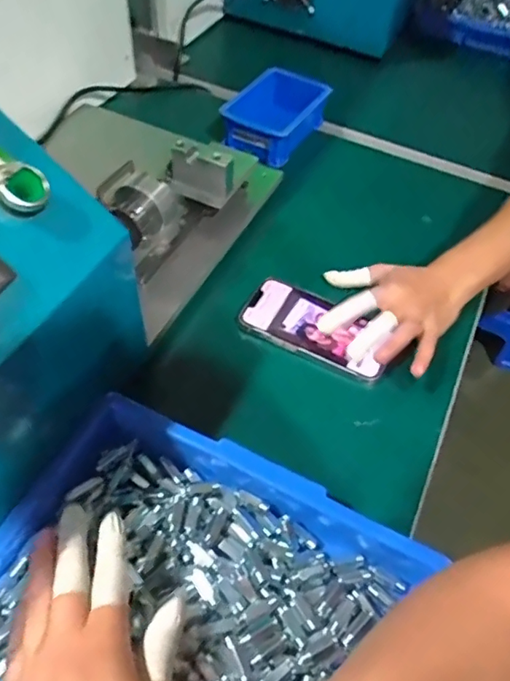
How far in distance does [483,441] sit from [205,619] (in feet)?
4.15

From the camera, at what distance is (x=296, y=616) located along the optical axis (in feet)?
1.19

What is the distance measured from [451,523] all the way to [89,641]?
136.1 cm

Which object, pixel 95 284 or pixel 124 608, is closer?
pixel 124 608

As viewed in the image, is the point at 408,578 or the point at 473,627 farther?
the point at 408,578

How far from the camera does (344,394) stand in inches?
19.58

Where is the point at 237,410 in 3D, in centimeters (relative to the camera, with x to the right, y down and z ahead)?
(-1.6, 6.5, 50.5)

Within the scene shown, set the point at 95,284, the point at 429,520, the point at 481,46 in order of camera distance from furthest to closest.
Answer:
the point at 429,520, the point at 481,46, the point at 95,284

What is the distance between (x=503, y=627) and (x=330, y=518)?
0.13m

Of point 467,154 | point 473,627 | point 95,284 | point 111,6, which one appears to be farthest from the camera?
point 467,154

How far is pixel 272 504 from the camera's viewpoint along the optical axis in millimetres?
414

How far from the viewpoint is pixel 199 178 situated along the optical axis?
55.4cm

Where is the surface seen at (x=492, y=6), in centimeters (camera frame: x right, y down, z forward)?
(42.1, -59.0, 95.0)

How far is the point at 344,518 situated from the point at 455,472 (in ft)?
3.97

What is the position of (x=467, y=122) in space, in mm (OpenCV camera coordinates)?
(426, -438, 1077)

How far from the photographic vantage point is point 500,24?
0.92 metres

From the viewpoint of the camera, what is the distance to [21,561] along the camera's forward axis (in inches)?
14.50

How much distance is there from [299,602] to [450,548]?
1.27m

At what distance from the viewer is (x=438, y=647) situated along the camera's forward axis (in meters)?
0.29

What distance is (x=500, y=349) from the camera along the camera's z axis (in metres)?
1.42

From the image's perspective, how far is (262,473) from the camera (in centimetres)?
40.5

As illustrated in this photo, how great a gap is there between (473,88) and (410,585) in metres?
0.95

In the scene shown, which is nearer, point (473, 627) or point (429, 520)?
point (473, 627)
